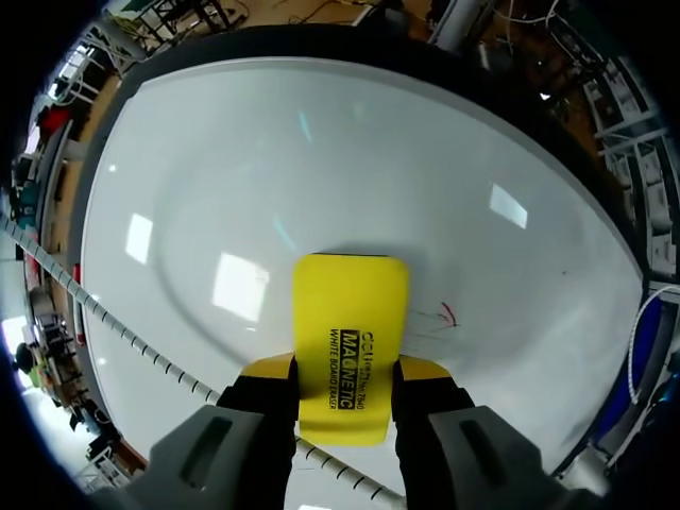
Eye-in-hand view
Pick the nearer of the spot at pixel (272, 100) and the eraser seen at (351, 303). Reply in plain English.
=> In the comparison between the spot at pixel (272, 100) and the eraser seen at (351, 303), the closer to the camera is the eraser seen at (351, 303).
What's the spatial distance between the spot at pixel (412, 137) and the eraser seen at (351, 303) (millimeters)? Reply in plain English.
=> Going straight from the spot at pixel (412, 137) to the eraser seen at (351, 303) covers 103 mm.
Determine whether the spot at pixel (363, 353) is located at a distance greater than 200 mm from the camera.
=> No.
